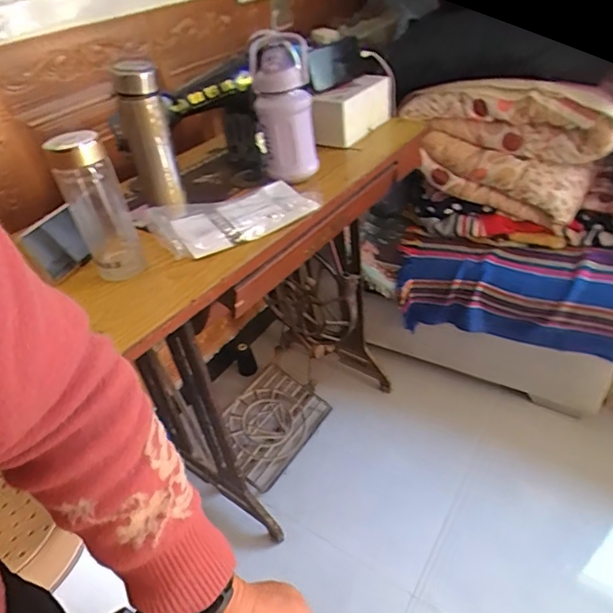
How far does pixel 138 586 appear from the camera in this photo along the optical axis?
1.155 feet

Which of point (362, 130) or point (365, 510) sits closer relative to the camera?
point (362, 130)

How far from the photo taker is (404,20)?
4.685 ft

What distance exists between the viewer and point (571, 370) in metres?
1.17

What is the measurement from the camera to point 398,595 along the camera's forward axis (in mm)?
990

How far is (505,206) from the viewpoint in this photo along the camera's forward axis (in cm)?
121.9

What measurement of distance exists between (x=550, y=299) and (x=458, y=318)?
0.23 meters

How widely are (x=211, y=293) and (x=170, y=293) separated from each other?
0.208 ft

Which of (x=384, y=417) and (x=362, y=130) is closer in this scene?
(x=362, y=130)

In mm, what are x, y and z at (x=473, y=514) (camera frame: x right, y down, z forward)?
(406, 506, 1139)

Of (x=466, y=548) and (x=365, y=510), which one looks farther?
(x=365, y=510)

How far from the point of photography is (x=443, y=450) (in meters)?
1.30

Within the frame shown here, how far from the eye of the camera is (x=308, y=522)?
44.88 inches

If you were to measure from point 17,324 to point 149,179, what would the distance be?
1.884 ft

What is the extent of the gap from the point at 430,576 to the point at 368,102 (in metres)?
1.02

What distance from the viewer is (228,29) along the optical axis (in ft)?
3.71

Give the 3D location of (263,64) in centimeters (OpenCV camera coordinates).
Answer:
(-7.2, -41.0, 79.3)

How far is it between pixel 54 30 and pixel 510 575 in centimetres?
144.5

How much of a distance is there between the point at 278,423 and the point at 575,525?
769mm

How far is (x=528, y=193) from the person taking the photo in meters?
1.20

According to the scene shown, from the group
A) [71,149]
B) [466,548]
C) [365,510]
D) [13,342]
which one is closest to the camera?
[13,342]

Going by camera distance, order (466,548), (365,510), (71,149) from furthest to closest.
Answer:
(365,510), (466,548), (71,149)

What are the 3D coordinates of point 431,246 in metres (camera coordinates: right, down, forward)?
(0.352, -0.168, 1.316)
